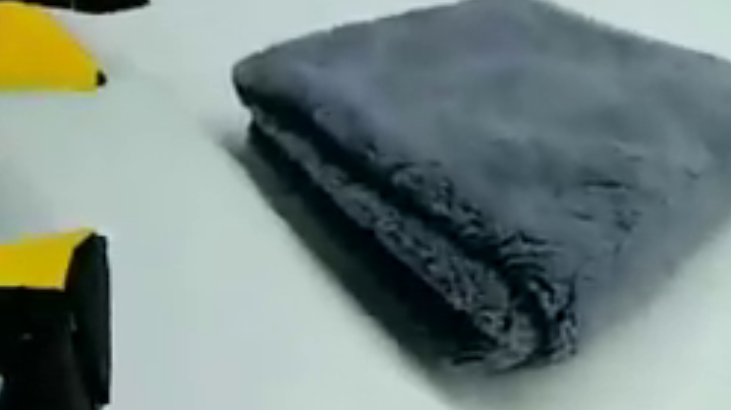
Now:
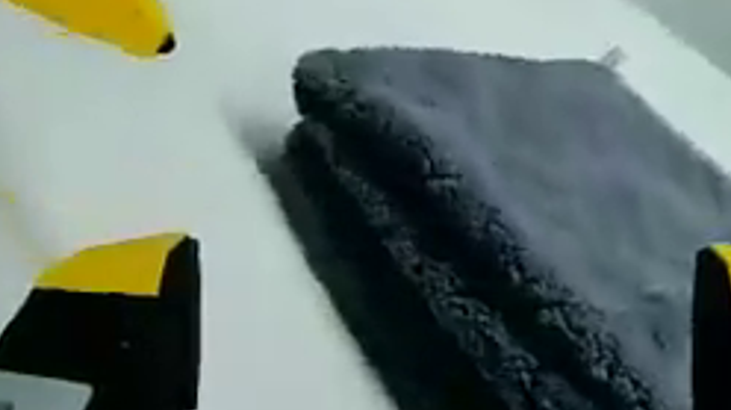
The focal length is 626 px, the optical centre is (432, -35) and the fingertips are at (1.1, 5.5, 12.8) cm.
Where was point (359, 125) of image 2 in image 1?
[271, 94]
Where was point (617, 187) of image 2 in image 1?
[498, 75]
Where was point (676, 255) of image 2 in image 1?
[542, 111]
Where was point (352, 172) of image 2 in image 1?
[277, 128]
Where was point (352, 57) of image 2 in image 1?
[269, 51]
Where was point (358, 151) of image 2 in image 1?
[277, 113]
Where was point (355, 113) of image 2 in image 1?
[265, 88]
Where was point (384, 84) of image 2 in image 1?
[290, 60]
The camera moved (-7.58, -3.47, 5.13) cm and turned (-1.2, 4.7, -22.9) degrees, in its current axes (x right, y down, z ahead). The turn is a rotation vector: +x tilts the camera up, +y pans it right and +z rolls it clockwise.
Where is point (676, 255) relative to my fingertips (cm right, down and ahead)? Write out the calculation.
Match in image 1: (542, 111)
Lens distortion: too large to triangulate
Depth by eye ≈ 17.3 cm
Right of the camera ≈ 7.7 cm
Down from the camera ≈ 9.2 cm
From the fingertips = (right, down, depth) − fingertips = (7.7, 9.2, 17.3) − (1.1, 5.5, 12.8) = (6.6, 3.7, 4.5) cm
Is that point where the fingertips would close? no
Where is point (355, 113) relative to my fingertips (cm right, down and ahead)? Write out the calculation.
Match in image 1: (265, 88)
Lens distortion: small
Corrected for the turn = (265, 88) rotated by (1.2, -4.7, 22.9) degrees = (177, -9)
Shift in x = 177 − 355 = -178 px
Pixels from centre = 177 − 432 = -255 px
Depth = (focal length × move right − pixels from centre × move ahead) ÷ shift = (626 × (-7.58) − (-255) × 5.13) ÷ (-178) = (-4745.08 − (-1308.15)) ÷ (-178) = -3436.93 ÷ (-178) = 19.3 cm
Right of the camera ≈ -2.5 cm
Down from the camera ≈ 4.7 cm
From the fingertips = (right, down, depth) − fingertips = (-2.5, 4.7, 19.3) − (1.1, 5.5, 12.8) = (-3.6, -0.8, 6.5) cm
Is that point where the fingertips would close? no
